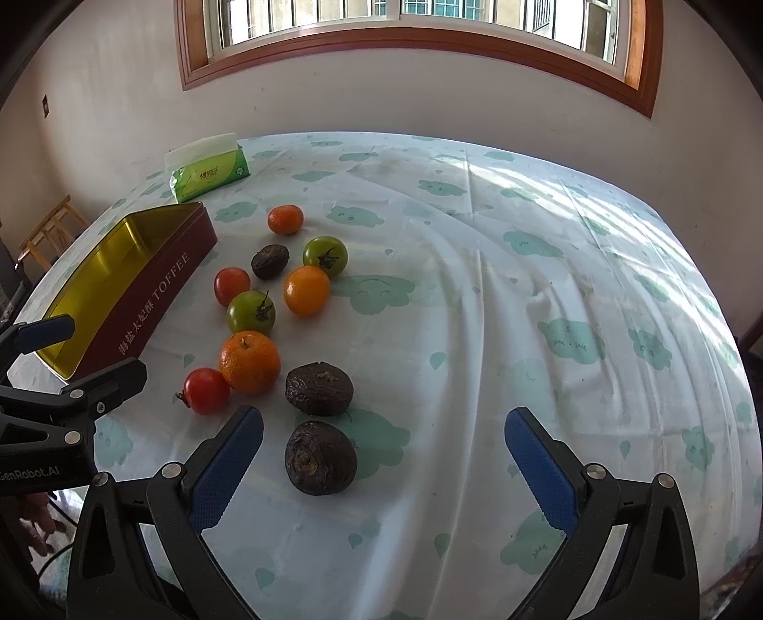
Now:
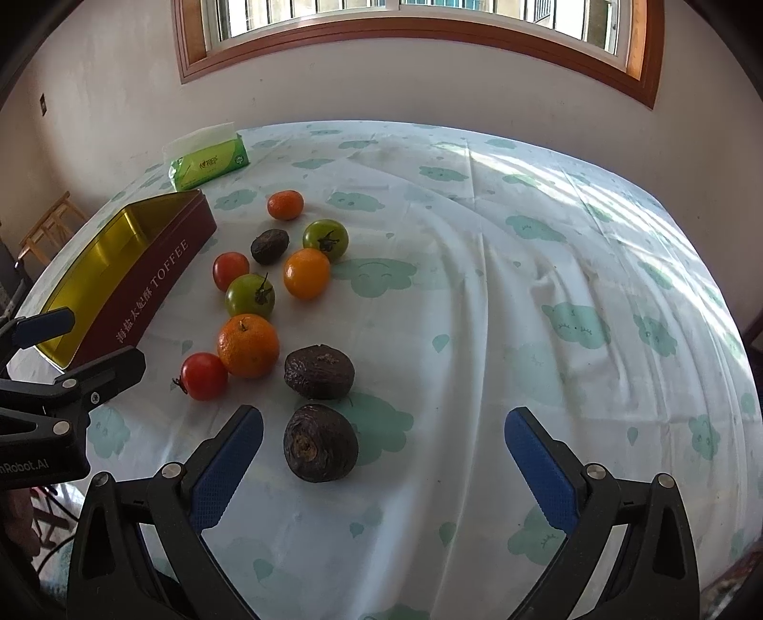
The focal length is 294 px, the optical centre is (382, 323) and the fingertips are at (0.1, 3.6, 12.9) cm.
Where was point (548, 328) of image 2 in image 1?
[543, 345]
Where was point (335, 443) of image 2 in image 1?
[335, 458]
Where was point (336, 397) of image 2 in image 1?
[335, 413]
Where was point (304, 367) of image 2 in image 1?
[304, 386]
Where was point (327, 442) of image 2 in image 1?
[327, 458]
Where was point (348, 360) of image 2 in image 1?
[347, 378]
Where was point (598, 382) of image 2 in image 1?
[591, 397]
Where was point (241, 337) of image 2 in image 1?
[243, 354]
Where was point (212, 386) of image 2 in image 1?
[215, 401]
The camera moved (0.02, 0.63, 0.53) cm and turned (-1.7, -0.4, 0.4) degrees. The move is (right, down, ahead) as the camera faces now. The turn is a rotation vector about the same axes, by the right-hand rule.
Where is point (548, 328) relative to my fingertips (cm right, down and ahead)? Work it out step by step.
Same point in image 1: (543, 345)
Lens distortion: too large to triangulate
Depth by eye: about 19.6 cm
Right of the camera: about 12.5 cm
Down from the camera: about 0.4 cm
Offset = (right, down, depth) - fingertips = (12.5, 0.4, 19.6) - (0.1, 3.6, 12.9) = (12.4, -3.2, 6.7) cm
Between the fingers? no
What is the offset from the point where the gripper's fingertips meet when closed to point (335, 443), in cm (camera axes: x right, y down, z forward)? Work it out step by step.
Same point in image 1: (335, 458)
Lens distortion: small
Corrected for the turn = (335, 458) rotated by (1.7, 0.4, -0.4) degrees = (339, 448)
Parallax in y = 448 - 443 = 5 px, too small to triangulate
Depth by eye: about 12.7 cm
Right of the camera: about -2.2 cm
Down from the camera: about 5.6 cm
Offset = (right, down, depth) - fingertips = (-2.2, 5.6, 12.7) - (0.1, 3.6, 12.9) = (-2.3, 2.0, -0.2) cm
Between the fingers? maybe
